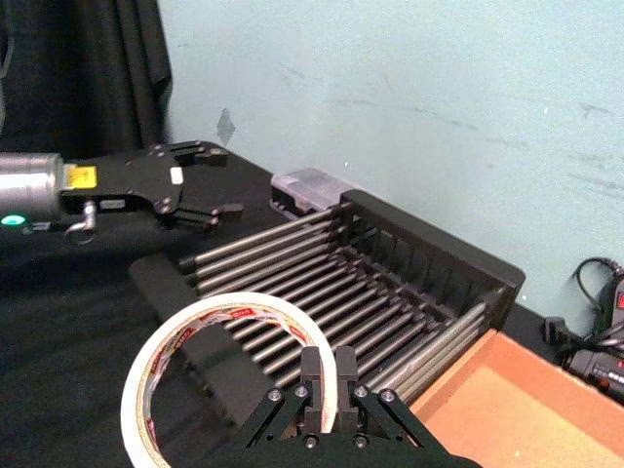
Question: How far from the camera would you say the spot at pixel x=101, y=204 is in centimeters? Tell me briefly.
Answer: Depth: 32.8 centimeters.

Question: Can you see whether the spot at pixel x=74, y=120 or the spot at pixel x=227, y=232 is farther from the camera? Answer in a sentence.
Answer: My answer is the spot at pixel x=74, y=120.

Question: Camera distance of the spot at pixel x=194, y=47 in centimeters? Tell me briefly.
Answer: 80.8 centimeters.

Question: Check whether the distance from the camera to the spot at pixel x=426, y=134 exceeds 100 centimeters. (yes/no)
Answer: No

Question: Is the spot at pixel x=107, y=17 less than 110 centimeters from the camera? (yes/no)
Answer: Yes

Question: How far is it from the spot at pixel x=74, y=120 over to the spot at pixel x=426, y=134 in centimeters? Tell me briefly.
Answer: Roughly 85.6 centimeters in a straight line.

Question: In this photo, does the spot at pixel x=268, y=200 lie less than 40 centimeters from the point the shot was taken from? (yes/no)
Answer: No

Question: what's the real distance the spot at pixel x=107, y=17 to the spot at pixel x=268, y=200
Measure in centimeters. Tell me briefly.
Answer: 59.2 centimeters or so.

